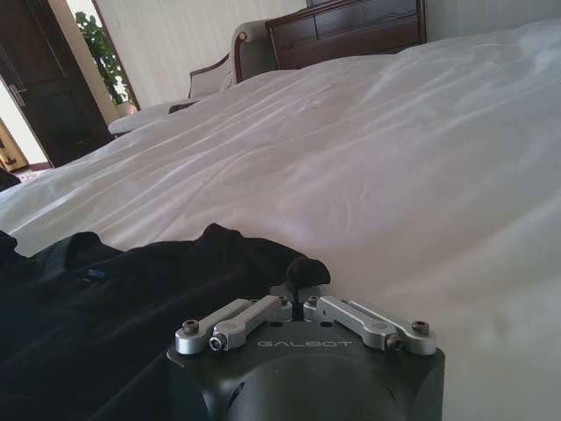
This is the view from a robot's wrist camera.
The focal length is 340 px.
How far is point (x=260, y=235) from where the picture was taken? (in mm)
approximately 288mm
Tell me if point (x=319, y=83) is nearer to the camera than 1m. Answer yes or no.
yes
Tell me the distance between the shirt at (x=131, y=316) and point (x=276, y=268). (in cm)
approximately 10.1cm
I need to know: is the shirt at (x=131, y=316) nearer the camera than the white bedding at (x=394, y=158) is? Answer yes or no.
yes
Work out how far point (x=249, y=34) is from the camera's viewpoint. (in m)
approximately 2.563m
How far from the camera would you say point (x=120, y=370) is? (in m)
approximately 0.192m
